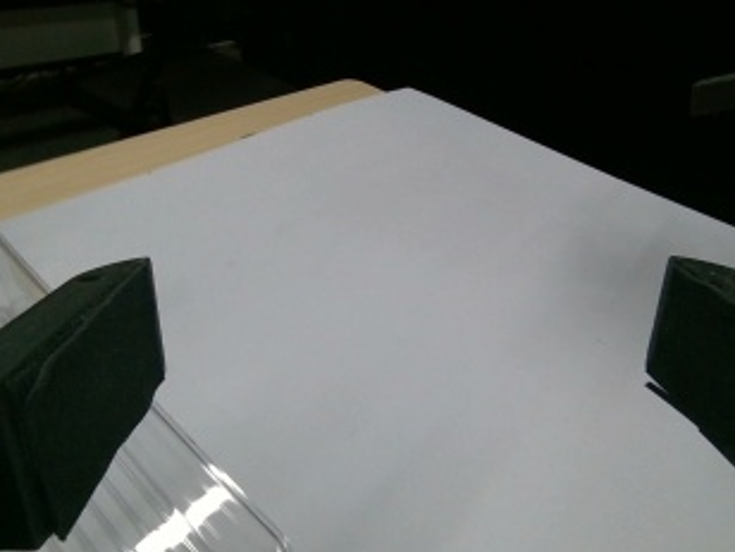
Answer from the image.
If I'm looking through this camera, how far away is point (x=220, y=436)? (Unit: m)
roughly 0.275 m
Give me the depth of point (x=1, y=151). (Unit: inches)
roughly 62.6 in
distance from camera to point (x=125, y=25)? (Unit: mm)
roughly 1651 mm
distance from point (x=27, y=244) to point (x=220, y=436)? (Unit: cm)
roughly 21.4 cm
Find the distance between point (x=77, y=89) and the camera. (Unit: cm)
roughly 106.3 cm
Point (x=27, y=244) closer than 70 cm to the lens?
yes
